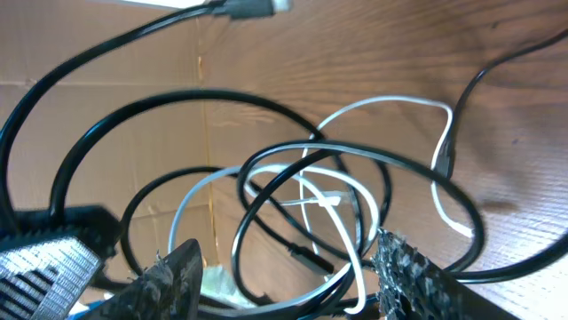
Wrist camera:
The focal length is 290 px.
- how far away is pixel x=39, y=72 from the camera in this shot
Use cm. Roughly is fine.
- 69 centimetres.
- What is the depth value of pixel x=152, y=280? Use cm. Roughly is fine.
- 7 centimetres.
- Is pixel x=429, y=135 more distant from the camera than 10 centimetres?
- Yes.
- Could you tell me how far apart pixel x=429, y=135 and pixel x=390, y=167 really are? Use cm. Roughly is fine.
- 6 centimetres.
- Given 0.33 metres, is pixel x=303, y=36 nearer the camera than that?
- No.
